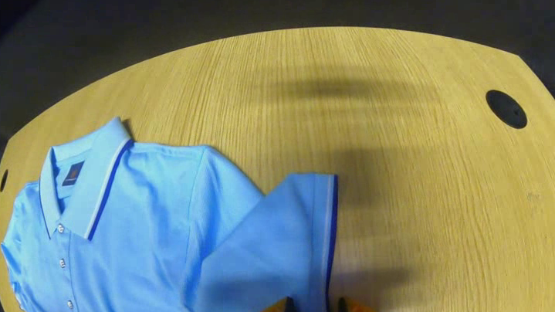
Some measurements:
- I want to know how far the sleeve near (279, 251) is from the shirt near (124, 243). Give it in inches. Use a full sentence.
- The distance from the sleeve near (279, 251) to the shirt near (124, 243) is 4.6 in.
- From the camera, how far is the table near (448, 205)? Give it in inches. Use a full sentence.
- Along the camera's viewing axis, the table near (448, 205) is 5.1 in out.
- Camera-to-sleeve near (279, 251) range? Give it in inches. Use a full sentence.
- The distance between the lens and the sleeve near (279, 251) is 5.2 in.
